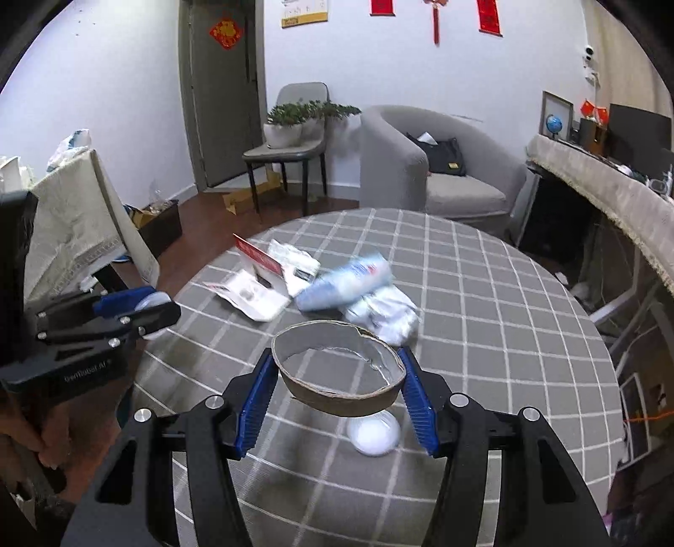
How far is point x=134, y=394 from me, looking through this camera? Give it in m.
0.152 m
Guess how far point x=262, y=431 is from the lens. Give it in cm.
14.6 cm
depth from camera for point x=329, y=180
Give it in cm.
169.3 cm
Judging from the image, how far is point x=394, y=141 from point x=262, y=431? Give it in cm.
90.0 cm
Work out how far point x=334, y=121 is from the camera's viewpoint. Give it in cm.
141.1 cm
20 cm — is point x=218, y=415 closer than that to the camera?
Yep
